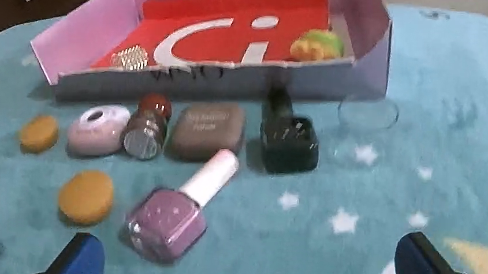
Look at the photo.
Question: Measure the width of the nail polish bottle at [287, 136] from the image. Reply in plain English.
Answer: The physical width of the nail polish bottle at [287, 136] comes out to 1.3 inches.

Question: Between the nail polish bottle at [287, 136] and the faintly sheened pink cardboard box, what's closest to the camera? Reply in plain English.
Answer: The nail polish bottle at [287, 136] and the faintly sheened pink cardboard box differ in depth, and the closer of them is the nail polish bottle.

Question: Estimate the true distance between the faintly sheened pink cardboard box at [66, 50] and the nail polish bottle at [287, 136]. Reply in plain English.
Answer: distance from the faintly sheened pink cardboard box at [66, 50] to the nail polish bottle at [287, 136] is roughly 10.3 inches

